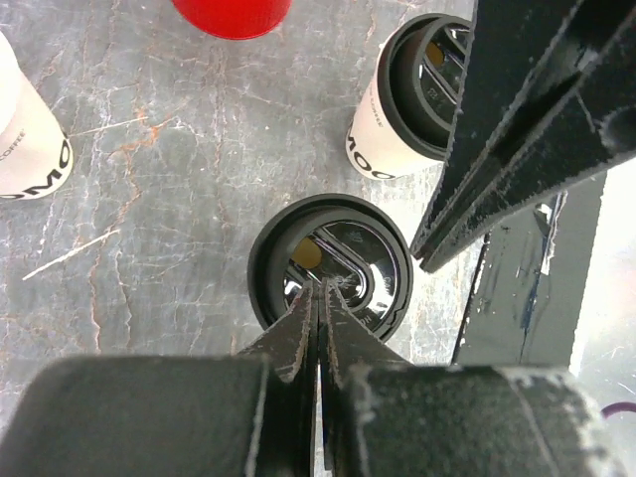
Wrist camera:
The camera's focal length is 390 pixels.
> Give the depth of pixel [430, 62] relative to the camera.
220 millimetres
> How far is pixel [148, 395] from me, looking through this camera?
32 millimetres
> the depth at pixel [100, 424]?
31 millimetres
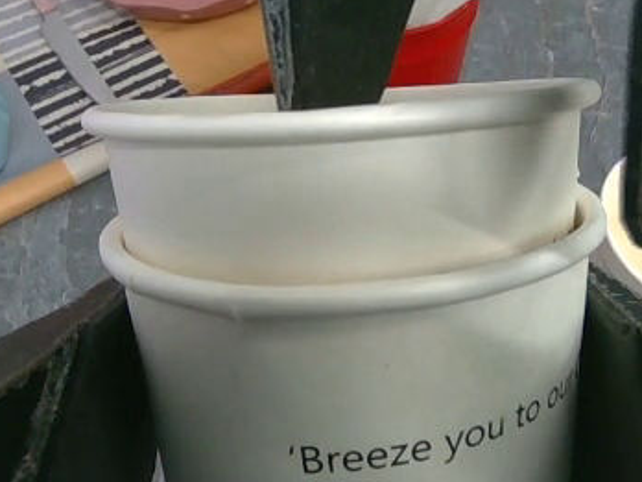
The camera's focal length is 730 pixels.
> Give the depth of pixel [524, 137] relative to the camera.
85 millimetres
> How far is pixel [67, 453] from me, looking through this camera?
96 millimetres
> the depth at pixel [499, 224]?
87 millimetres
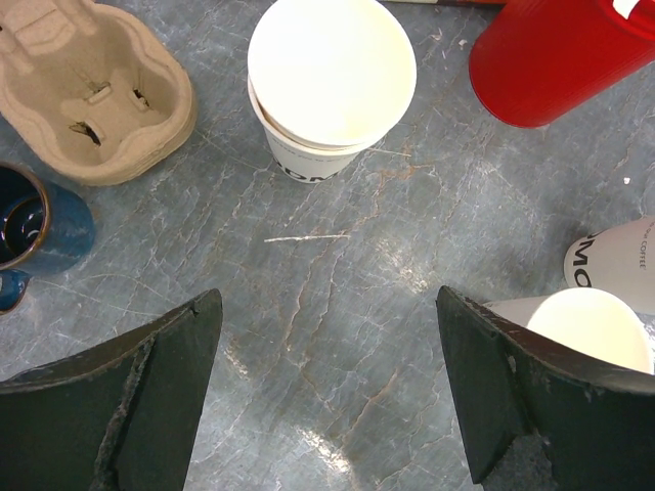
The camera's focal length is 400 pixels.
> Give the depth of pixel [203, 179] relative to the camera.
319 millimetres
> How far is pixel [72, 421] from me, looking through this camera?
65 millimetres
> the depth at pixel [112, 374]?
77 millimetres
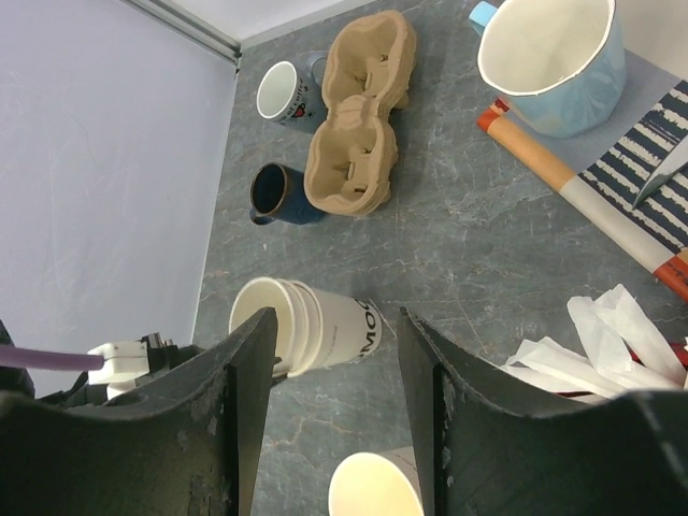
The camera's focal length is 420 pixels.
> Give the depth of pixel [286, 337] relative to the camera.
354 millimetres
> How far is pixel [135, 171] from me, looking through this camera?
673 millimetres
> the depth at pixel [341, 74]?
475 millimetres
